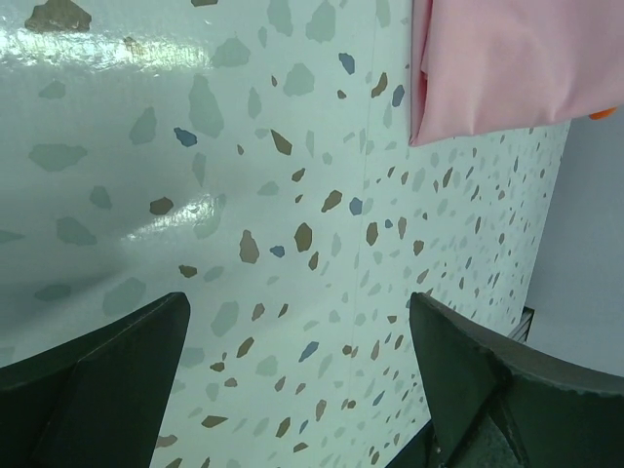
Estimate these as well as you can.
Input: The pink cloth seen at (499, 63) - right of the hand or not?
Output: Yes.
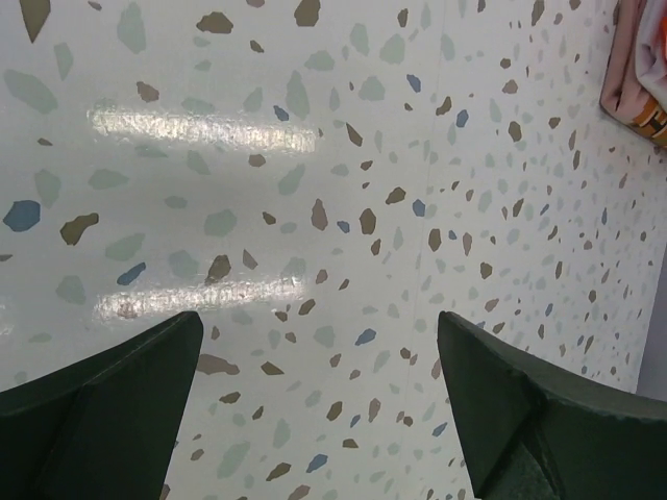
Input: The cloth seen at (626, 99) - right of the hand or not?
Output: Yes.
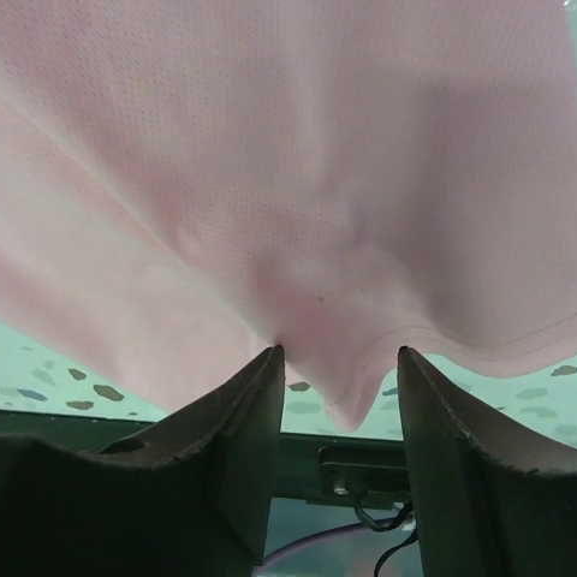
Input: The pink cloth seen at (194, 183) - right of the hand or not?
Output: No.
